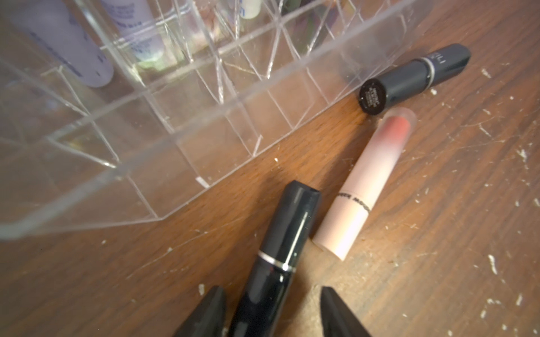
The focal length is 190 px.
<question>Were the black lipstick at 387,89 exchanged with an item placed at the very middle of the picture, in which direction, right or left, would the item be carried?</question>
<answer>Right</answer>
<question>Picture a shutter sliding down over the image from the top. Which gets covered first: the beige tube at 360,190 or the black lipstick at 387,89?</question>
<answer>The black lipstick</answer>
